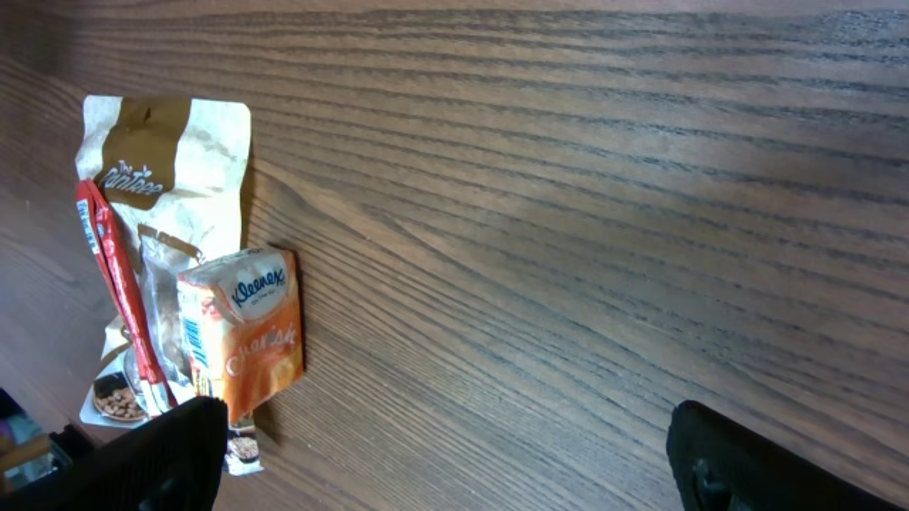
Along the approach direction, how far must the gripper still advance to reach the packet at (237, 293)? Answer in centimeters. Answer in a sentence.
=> The approach-axis offset between the TCP and the packet at (237, 293) is 10.7 centimeters.
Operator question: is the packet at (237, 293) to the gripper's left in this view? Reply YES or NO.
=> YES
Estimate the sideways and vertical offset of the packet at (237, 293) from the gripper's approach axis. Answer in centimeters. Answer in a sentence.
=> Move the gripper 9.6 centimeters to the left and 3.0 centimeters down.
